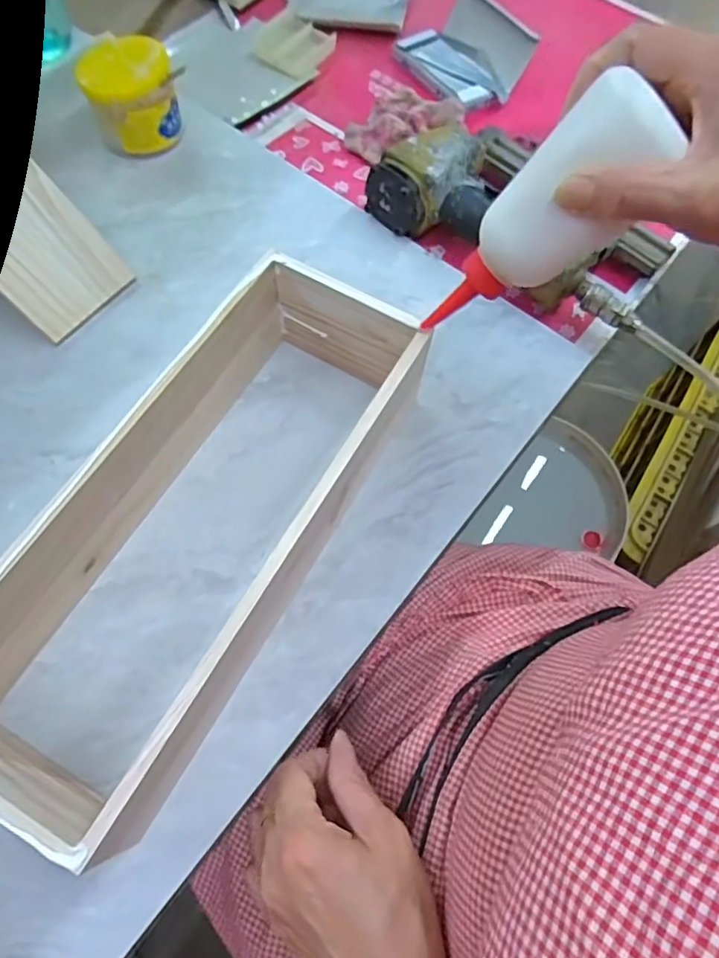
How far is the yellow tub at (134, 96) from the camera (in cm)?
52.1
